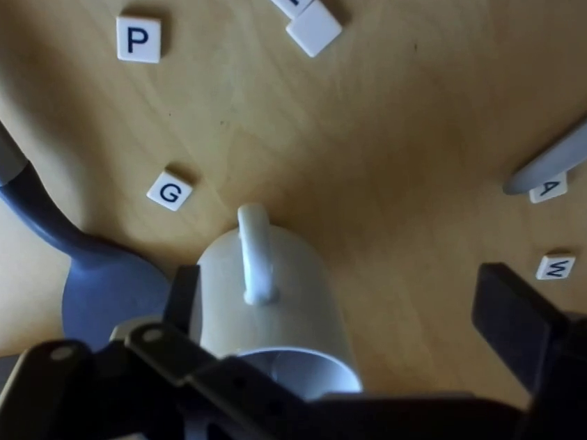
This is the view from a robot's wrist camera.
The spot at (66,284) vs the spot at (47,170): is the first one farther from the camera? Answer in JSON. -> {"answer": true}
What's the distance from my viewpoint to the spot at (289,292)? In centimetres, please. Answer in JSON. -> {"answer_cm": 23.0}
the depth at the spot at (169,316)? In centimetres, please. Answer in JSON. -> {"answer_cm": 12.5}
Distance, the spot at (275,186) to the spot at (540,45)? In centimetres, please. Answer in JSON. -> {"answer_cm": 13.9}
